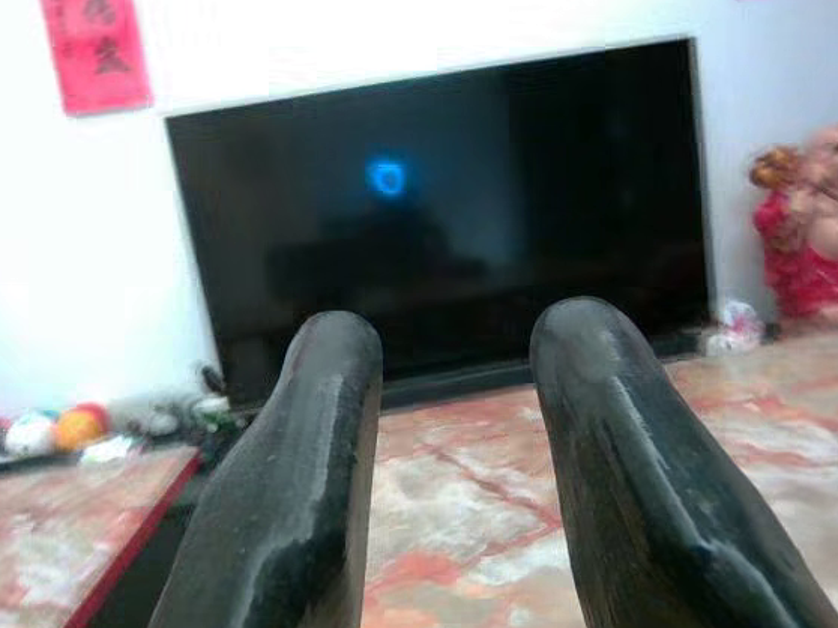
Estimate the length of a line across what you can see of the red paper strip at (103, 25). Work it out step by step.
Physical size ≈ 18.6 cm
Edge pixels: (48, 38), (136, 18)
Size in the image = √((136 − 48)² + (38 − 18)²) = 90 px
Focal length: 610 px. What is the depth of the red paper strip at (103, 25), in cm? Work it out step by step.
Depth = focal length × physical size / size in the image = 610 × 18.6 / 90 = 126.1 cm
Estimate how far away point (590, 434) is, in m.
0.073
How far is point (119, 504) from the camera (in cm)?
69.8
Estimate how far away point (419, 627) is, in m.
0.418
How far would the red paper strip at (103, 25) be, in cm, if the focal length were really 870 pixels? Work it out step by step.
Depth = focal length × physical size / size in the image = 870 × 18.6 / 90 = 179.8 cm
